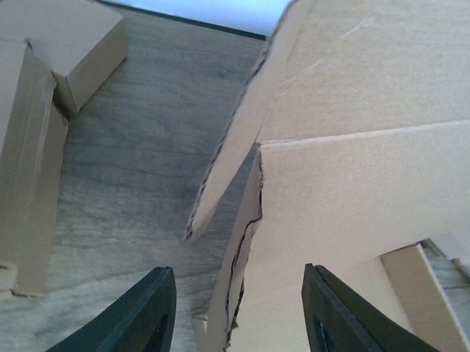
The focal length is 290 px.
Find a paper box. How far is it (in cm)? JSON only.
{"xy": [33, 127], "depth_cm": 24.3}
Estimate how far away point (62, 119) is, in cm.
31.0
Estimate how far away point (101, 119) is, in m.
0.342
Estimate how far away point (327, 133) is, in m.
0.119
